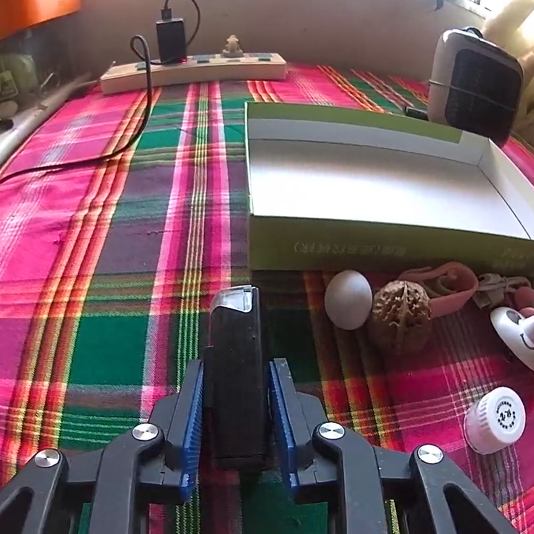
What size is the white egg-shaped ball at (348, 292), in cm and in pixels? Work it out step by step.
True size ≈ 2.6 cm
Opposite edges: (348, 270), (348, 330)
Apparent size = 330 - 270 = 60 px
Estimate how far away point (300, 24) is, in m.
0.43
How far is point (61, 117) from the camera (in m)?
0.33
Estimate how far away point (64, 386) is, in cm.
12.8
